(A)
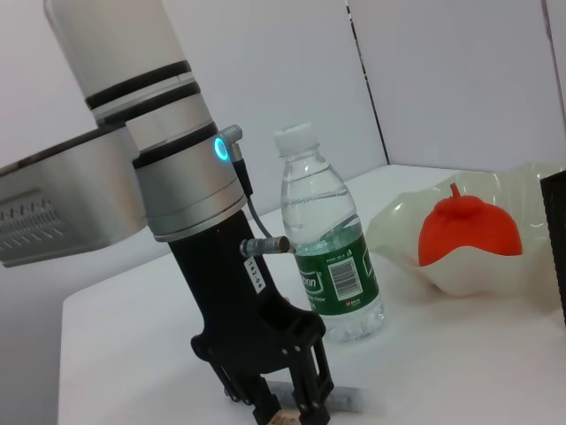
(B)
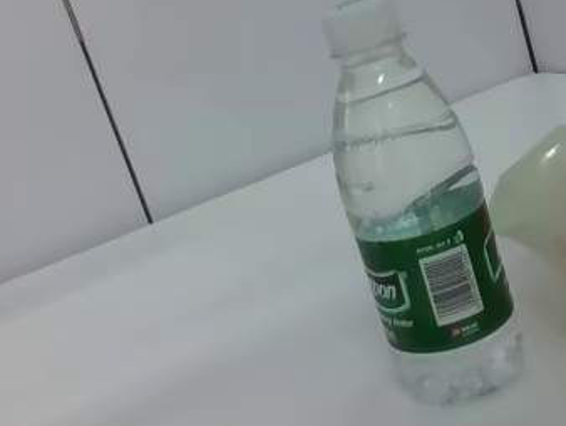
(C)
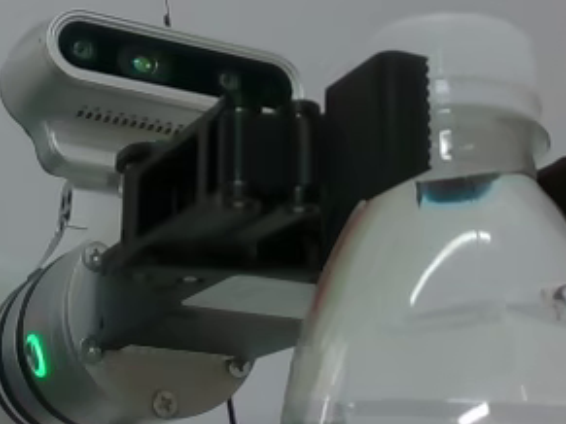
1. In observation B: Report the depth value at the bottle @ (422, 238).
0.416 meters
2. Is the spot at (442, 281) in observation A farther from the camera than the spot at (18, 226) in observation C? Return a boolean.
false
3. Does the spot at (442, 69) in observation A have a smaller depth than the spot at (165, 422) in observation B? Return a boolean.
false
